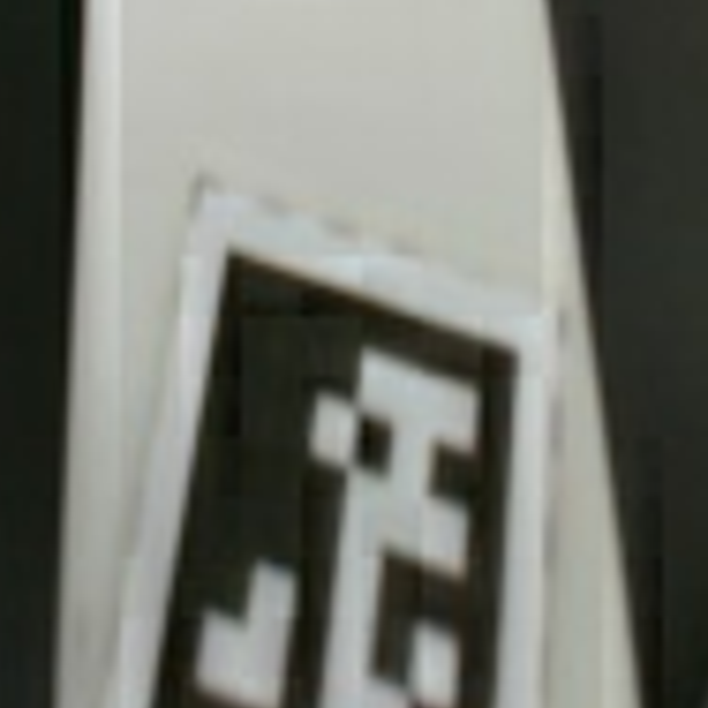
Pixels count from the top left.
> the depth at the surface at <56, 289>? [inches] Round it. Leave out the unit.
7
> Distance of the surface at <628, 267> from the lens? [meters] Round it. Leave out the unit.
0.18
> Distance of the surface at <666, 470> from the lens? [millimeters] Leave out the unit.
176
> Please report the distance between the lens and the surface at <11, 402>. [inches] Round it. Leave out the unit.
7
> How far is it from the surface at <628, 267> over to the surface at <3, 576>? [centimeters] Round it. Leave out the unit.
9
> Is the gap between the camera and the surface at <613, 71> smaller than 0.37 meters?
Yes.
